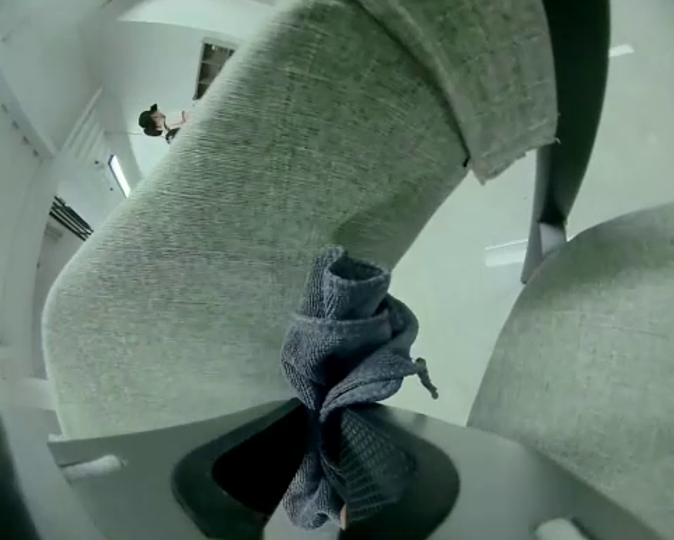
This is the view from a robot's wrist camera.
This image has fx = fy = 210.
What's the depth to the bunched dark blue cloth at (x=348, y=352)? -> 9.1 cm
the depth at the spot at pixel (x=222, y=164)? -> 7.3 cm
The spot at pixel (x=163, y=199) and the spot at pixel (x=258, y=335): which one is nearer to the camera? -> the spot at pixel (x=163, y=199)
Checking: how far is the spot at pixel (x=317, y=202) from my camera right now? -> 9.5 cm
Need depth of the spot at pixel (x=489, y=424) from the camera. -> 13.7 cm
